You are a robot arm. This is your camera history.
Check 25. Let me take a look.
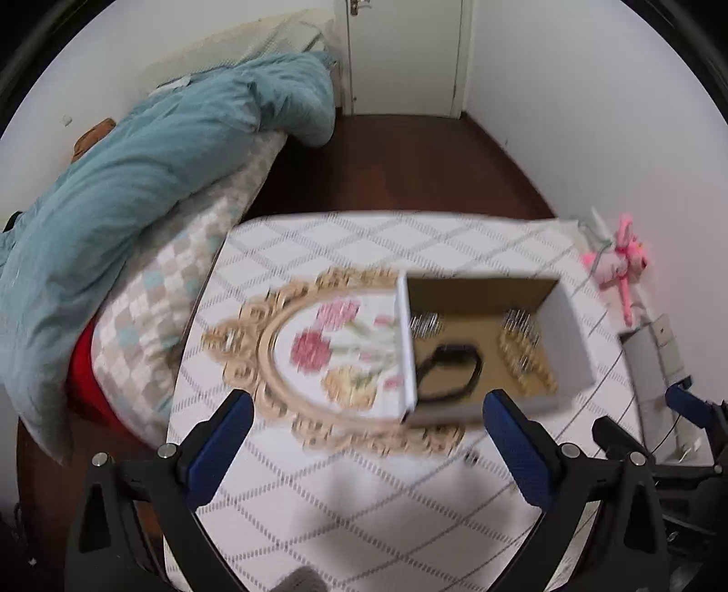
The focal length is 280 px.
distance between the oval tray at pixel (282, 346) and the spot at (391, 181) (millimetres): 1159
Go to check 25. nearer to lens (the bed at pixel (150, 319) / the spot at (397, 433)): spot at (397, 433)
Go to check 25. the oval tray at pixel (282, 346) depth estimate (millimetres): 285
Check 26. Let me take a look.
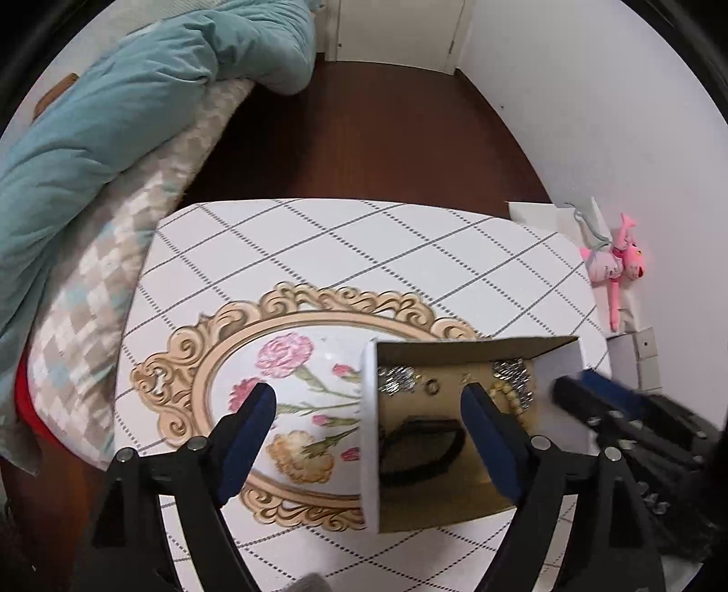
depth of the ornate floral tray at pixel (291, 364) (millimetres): 223
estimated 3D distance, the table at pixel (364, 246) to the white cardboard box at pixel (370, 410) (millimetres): 170
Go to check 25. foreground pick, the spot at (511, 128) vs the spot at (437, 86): spot at (511, 128)
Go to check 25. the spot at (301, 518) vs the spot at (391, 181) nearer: spot at (301, 518)
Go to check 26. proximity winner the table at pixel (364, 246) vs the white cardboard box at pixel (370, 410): white cardboard box
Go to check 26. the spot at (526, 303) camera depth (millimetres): 269
